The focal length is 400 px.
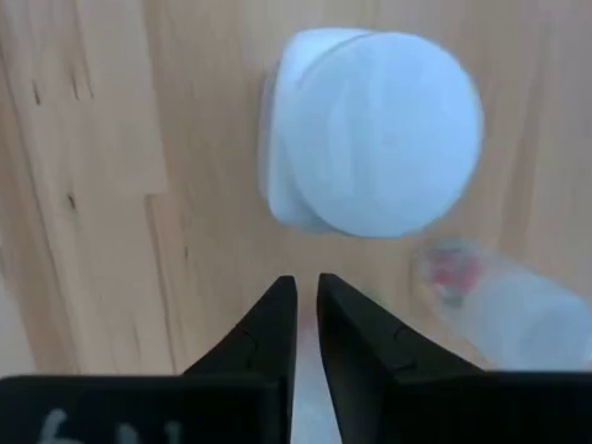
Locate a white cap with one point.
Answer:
[380, 130]

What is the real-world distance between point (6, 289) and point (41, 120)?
0.133 metres

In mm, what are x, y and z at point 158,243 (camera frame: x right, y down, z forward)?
(-107, 17, 302)

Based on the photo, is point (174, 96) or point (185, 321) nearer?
point (174, 96)

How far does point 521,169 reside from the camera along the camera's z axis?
1.117 feet

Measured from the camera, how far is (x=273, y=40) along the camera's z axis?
0.280 m

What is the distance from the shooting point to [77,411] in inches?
1.28

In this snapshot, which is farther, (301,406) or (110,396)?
(301,406)

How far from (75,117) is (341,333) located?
0.870 feet

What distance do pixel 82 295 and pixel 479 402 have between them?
1.061ft

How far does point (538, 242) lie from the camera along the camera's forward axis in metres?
0.362

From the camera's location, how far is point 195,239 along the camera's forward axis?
0.306 metres

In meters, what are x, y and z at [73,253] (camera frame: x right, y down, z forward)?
(-0.170, 0.024, 0.292)

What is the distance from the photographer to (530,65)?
31.9 cm

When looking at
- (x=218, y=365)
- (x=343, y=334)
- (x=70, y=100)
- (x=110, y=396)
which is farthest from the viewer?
(x=70, y=100)

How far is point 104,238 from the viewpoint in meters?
0.293

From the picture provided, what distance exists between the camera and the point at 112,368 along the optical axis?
321 millimetres

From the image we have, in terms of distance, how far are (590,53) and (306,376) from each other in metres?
0.347
